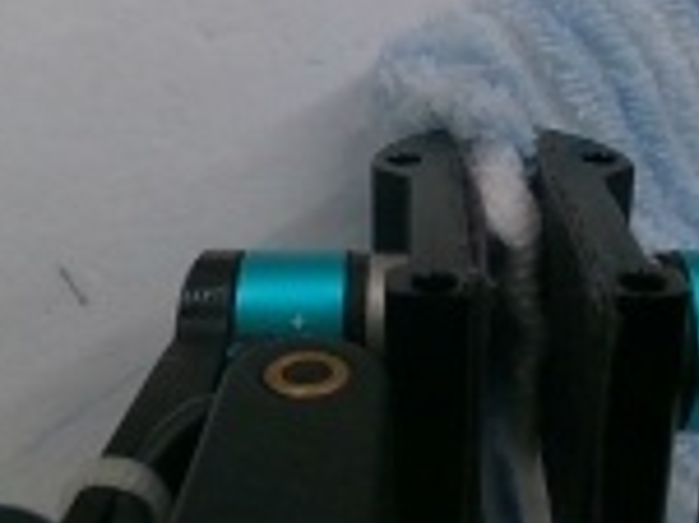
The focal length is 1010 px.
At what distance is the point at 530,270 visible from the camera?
0.091 metres

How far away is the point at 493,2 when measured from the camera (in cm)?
10.7

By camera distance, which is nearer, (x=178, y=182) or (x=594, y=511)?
(x=594, y=511)

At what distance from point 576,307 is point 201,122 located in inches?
2.22

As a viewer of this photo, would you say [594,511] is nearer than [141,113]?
Yes

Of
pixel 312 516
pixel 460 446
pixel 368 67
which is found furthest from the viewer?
pixel 368 67

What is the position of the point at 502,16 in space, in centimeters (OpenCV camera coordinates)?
(1.6, -2.6, 10.5)

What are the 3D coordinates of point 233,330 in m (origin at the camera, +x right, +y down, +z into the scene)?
(-0.009, 0.005, 0.082)

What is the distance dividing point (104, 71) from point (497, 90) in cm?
4.9

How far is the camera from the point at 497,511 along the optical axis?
0.088 metres

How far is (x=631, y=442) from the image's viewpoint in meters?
0.077

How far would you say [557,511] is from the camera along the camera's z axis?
86 millimetres

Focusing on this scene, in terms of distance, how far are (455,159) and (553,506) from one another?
0.033 metres

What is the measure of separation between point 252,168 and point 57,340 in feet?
0.096

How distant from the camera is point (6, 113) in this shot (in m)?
0.117

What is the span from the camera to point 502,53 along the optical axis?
0.333ft

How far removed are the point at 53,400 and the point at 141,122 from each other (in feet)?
0.113

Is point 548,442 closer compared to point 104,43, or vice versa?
point 548,442

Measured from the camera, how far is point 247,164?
0.118 m

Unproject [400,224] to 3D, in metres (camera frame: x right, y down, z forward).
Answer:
(0.005, -0.004, 0.093)

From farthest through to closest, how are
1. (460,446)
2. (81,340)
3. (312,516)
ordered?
(81,340) → (460,446) → (312,516)

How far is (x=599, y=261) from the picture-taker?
3.10 inches
